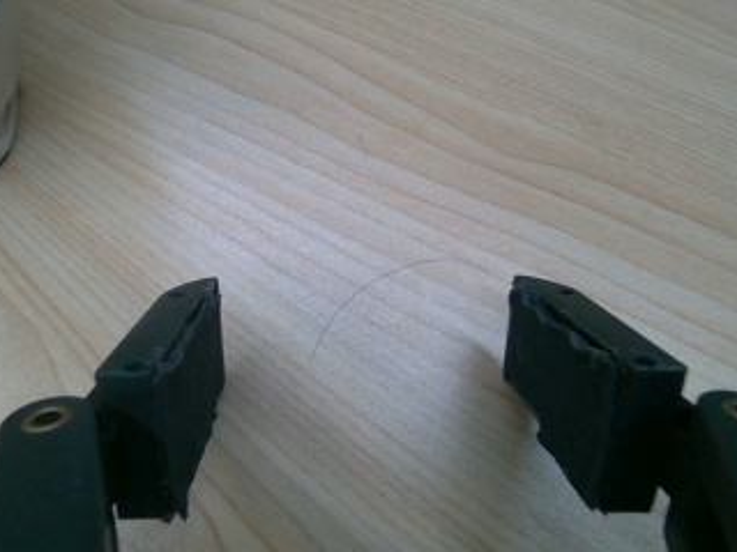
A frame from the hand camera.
Seen from the camera, point [733, 63] lies at a depth of 18 centimeters.
Of point [517, 90] and point [210, 327], the more remote from the camera is point [517, 90].
Measured from the camera, point [374, 369] is 11 centimeters away.
The image puts point [579, 212] at a depth of 14 centimeters.
Comparing point [659, 410] and point [682, 307], the smaller distance from the camera belongs to point [659, 410].
